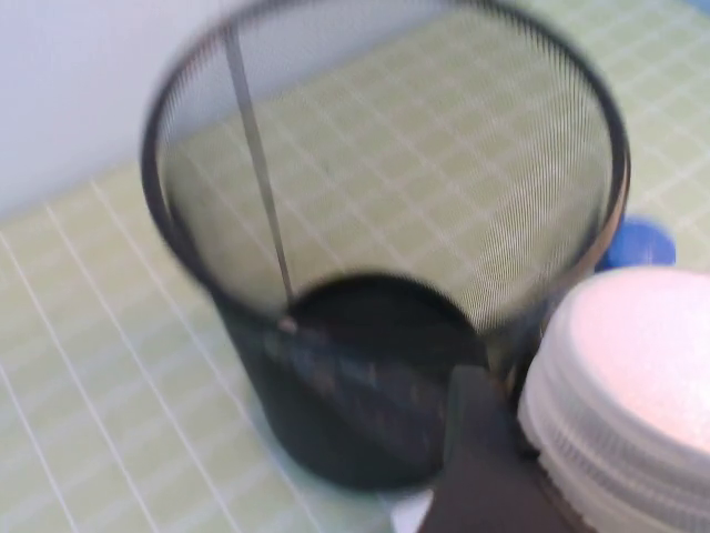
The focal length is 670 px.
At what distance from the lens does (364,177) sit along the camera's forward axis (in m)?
0.643

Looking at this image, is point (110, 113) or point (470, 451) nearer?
point (470, 451)

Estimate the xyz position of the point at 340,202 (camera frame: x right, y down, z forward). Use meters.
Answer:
(-0.010, -0.068, 0.626)

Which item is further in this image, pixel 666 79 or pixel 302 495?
pixel 666 79

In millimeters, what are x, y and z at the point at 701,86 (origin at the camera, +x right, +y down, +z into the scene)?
(369, -200, 710)

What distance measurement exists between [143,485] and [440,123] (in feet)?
1.420

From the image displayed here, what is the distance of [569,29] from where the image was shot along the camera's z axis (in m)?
0.757

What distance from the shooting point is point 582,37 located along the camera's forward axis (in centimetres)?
74.9

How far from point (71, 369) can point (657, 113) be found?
2.004ft

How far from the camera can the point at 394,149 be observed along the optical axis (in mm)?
662

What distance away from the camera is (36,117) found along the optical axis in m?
0.614

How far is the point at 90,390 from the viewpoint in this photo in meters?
0.556

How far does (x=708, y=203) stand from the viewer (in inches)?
24.85

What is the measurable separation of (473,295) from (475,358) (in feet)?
0.825

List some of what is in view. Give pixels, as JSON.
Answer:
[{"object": "white cap", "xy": [632, 389]}]

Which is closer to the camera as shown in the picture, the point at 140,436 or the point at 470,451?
the point at 470,451

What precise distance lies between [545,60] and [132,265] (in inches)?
15.93

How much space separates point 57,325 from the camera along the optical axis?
0.592 m
